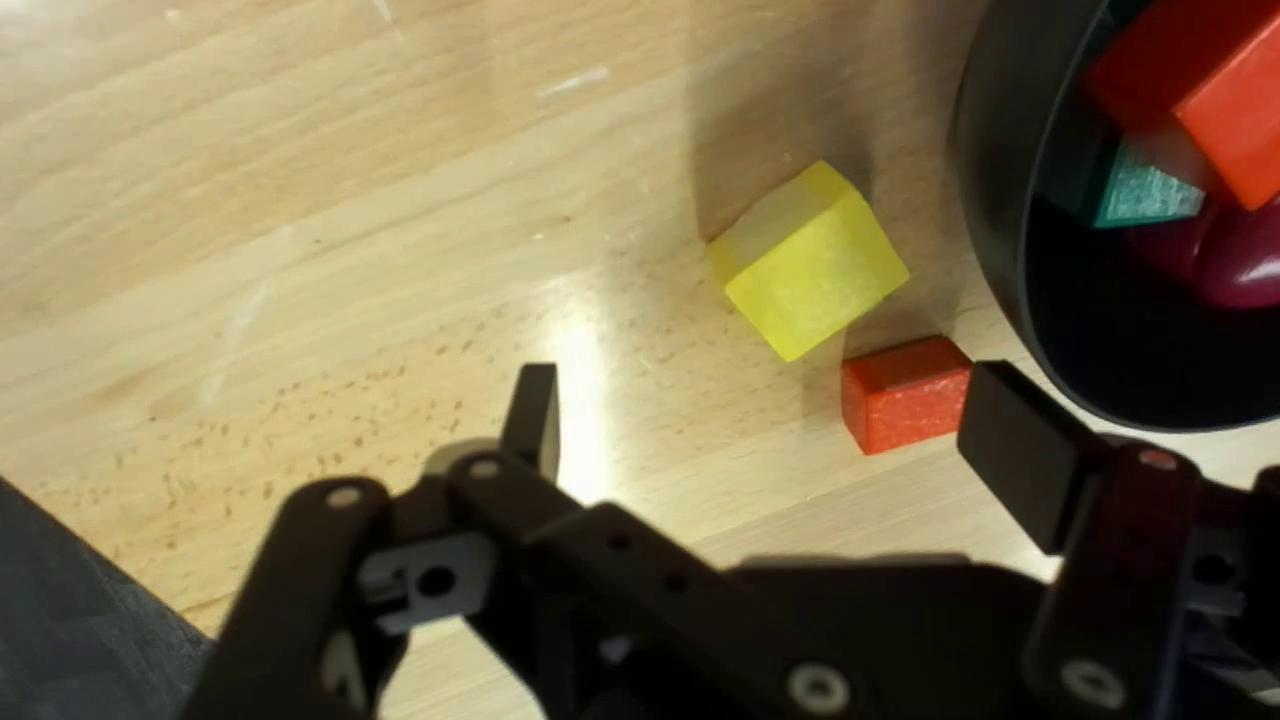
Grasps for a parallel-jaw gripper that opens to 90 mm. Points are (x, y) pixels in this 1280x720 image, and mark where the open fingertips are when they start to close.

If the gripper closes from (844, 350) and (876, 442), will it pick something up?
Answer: Yes

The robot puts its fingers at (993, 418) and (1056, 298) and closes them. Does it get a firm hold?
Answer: No

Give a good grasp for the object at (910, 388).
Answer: [[777, 408], [987, 375]]

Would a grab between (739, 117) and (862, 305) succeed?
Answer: Yes

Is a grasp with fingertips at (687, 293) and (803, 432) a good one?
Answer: No

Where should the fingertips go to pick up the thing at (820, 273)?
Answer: [[694, 303], [879, 168]]

